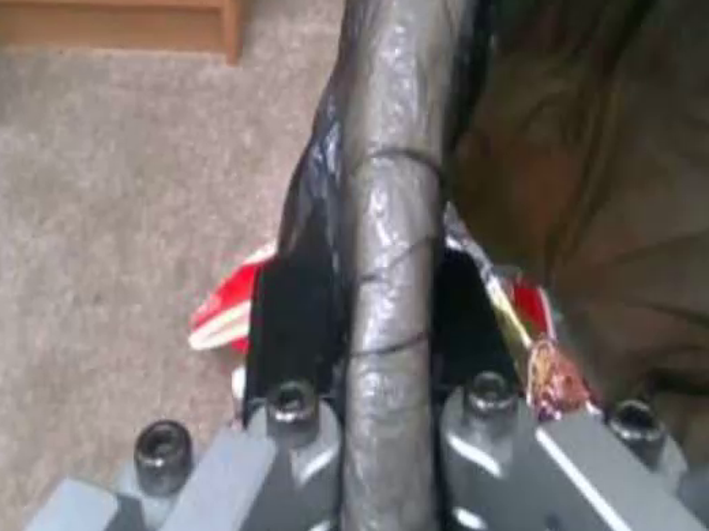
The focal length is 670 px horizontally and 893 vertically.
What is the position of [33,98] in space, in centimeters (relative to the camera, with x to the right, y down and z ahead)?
(-34.2, -13.3, 67.8)

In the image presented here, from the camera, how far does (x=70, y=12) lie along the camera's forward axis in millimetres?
702

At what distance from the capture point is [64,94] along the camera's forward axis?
2.258 ft

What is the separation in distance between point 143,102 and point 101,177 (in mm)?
86

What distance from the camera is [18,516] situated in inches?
19.78

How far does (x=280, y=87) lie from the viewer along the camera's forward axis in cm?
71.3

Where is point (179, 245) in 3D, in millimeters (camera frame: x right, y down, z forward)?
(-168, -14, 626)

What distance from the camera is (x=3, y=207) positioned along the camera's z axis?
60.8cm

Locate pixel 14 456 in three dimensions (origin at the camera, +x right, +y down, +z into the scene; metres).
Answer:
(-0.275, 0.117, 0.522)

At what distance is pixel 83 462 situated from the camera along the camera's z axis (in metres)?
0.527

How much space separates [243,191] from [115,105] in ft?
0.540

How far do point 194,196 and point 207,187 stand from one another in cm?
1.6

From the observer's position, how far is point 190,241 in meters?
0.628

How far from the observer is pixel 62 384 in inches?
21.85

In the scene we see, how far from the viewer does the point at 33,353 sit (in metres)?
0.560

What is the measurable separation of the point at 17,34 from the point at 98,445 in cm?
39.3

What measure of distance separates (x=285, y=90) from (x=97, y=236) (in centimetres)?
22.9

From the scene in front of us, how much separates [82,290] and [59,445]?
0.112 metres
